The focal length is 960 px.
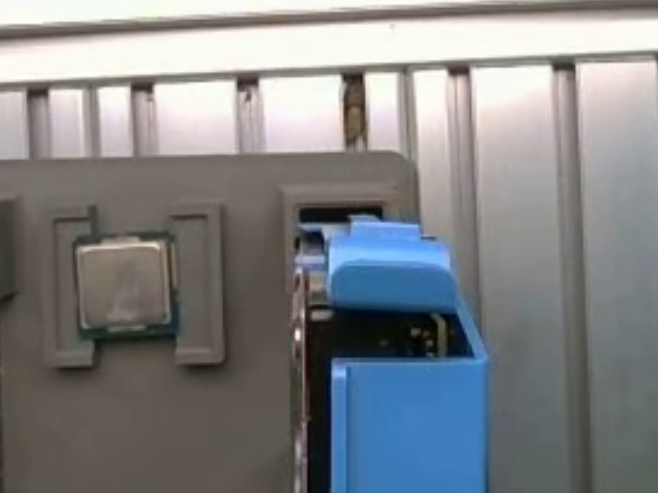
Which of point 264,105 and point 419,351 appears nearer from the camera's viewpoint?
point 419,351

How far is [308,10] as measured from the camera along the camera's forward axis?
1.169ft

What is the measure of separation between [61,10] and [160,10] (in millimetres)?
37

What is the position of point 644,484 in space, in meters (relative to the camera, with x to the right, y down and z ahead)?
(0.121, 0.091, 0.371)

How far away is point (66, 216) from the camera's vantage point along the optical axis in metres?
0.344

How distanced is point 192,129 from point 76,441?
124 millimetres

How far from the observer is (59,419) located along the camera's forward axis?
14.14 inches

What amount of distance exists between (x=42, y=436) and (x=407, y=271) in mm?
271

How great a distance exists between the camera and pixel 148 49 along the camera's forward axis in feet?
1.174

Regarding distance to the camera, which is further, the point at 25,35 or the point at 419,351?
the point at 25,35

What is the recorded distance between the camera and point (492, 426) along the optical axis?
36.8cm

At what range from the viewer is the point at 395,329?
0.124m

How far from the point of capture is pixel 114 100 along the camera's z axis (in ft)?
1.175

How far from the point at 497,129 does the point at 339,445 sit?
10.33 inches

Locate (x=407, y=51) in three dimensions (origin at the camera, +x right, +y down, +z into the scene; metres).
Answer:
(0.030, -0.074, 0.358)

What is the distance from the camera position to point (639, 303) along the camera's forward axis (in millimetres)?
366

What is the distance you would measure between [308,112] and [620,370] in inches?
6.08

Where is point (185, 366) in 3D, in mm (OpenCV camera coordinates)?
(-53, 44, 357)

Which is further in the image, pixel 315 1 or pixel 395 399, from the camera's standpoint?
pixel 315 1

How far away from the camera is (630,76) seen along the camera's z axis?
14.17 inches

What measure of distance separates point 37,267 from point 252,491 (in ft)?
0.379
